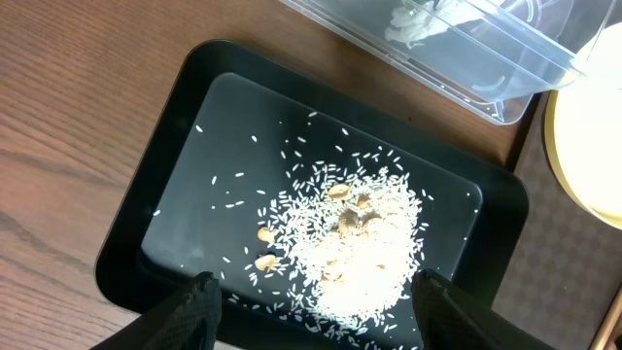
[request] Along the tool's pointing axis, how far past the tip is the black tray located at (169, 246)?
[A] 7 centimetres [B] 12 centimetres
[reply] B
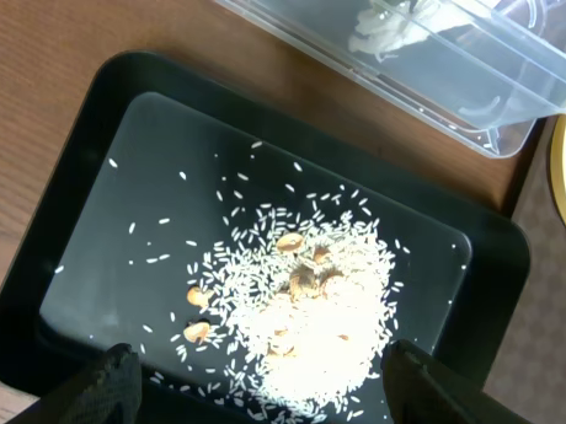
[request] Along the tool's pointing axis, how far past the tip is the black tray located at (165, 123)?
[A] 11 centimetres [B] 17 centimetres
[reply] B
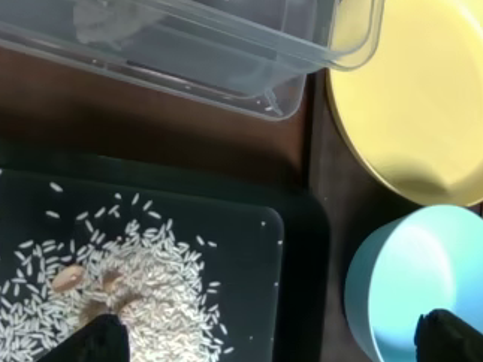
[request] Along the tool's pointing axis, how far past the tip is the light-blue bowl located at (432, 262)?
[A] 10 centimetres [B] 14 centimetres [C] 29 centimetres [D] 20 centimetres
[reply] D
